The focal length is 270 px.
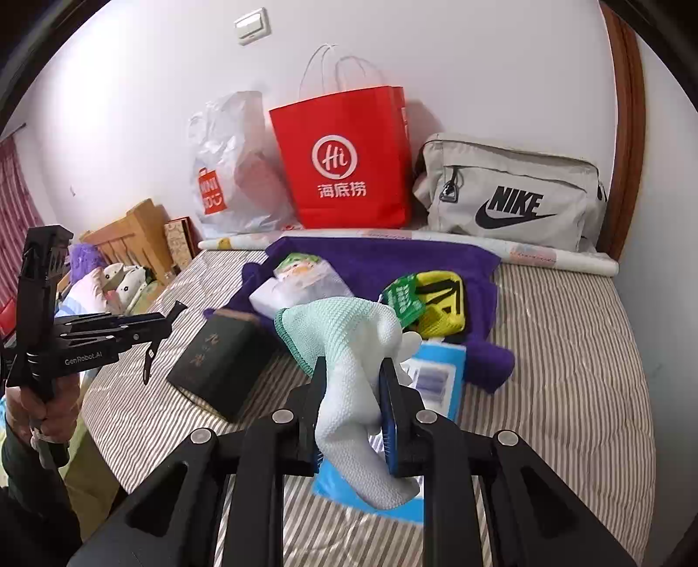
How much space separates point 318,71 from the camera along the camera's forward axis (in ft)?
1.360

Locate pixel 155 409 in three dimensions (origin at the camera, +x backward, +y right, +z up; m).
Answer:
(-0.280, -0.286, -0.161)

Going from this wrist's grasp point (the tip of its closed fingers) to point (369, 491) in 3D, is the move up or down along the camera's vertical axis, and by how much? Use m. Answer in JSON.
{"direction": "down", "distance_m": 0.026}

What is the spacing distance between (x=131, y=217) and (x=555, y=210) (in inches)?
49.93

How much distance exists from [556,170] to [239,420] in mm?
584

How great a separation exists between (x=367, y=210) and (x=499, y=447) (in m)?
0.471

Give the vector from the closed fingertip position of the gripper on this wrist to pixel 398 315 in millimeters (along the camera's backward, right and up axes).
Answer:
(-161, 46, 16)

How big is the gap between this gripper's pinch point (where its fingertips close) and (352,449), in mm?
54

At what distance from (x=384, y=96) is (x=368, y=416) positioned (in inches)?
17.18

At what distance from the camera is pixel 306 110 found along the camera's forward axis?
379 mm

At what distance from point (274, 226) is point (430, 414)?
533mm

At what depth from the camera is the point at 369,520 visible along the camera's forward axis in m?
0.174

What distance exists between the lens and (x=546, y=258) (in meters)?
0.345

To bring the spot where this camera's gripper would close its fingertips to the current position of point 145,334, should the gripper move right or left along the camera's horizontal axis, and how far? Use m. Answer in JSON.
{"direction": "left", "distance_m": 0.180}

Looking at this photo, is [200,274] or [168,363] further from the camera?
[200,274]

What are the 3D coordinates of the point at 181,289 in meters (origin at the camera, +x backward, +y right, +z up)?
(-0.495, -0.376, 0.015)

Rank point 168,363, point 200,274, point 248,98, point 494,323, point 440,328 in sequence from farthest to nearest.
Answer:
point 200,274, point 248,98, point 168,363, point 494,323, point 440,328

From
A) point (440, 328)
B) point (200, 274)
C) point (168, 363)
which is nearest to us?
point (440, 328)

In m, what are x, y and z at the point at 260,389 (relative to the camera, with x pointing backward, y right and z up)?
(-0.294, -0.113, -0.111)

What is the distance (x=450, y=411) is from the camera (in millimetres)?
185

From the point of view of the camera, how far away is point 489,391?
0.799 ft

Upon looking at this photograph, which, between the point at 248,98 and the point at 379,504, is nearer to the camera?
the point at 379,504

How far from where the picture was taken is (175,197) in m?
0.768

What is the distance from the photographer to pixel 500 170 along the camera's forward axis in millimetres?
348

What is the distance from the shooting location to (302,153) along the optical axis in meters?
0.441

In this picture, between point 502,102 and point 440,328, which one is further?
point 502,102

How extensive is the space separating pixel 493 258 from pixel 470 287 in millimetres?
86
